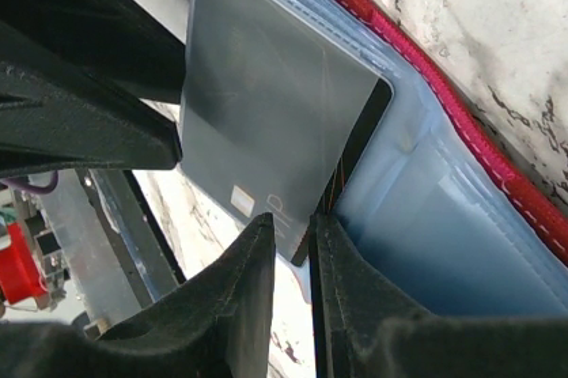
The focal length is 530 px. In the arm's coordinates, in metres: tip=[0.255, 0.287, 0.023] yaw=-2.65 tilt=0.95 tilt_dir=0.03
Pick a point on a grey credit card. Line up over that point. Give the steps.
Grey credit card: pixel (280, 114)
Spot straight below the gripper: (302, 222)
Offset right in the image: about -0.003 m
Offset up in the image: about 0.033 m
Image right, in the arm's axes = (cos(yaw), sin(yaw)) = (cos(-2.65), sin(-2.65)) = (-0.882, -0.472)
Image up, in the arm's axes = (-sin(yaw), cos(yaw)) = (0.472, -0.882)
Move = offset right * image right + offset up * image up = -0.003 * (-0.882, -0.472) + 0.033 * (0.472, -0.882) = (0.018, -0.028) m
New position = tip + move = (0.255, 0.287) + (0.018, -0.028) = (0.273, 0.259) m
Distance to move = sqrt(0.018^2 + (-0.028)^2) = 0.033 m
Lined up already (within 0.02 m)? 0.033 >= 0.02, so no
